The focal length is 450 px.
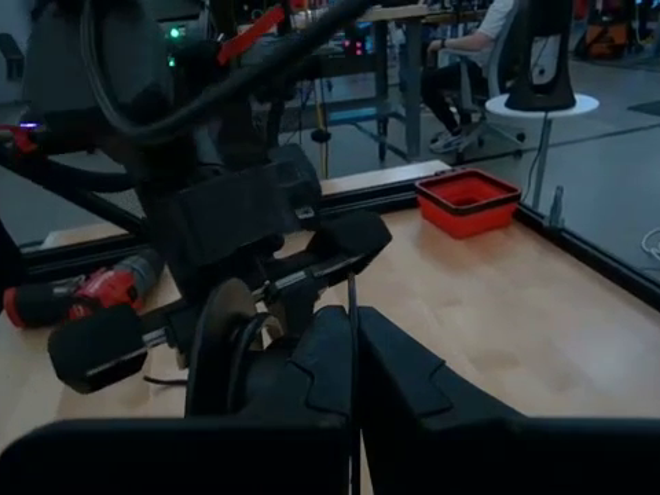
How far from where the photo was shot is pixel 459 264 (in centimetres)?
57.7

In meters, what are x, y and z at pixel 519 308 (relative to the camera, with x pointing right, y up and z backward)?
(0.205, -0.067, -0.492)

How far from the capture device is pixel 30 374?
0.450 m

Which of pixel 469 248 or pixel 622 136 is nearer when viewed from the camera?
pixel 469 248

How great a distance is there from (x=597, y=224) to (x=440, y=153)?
4.040 feet

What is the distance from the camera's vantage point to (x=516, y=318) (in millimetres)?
479

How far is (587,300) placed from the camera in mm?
497

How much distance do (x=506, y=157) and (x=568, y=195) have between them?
0.650 m

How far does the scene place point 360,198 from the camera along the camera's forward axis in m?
0.747

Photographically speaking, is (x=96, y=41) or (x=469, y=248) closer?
(x=96, y=41)

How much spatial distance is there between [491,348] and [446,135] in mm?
3031

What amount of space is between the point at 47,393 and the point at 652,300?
626mm

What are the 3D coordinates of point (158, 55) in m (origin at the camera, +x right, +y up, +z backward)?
(-0.074, 0.083, -0.189)

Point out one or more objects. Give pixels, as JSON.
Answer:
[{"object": "cord", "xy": [351, 292]}]

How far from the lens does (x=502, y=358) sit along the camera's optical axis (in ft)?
1.412

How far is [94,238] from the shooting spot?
69.4 centimetres

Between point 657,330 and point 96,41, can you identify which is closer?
point 96,41

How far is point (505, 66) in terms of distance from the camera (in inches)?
104.97
